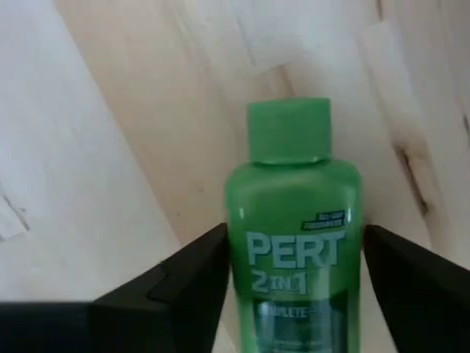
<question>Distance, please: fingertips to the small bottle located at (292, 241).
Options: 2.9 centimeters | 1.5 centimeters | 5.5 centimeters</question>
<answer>2.9 centimeters</answer>
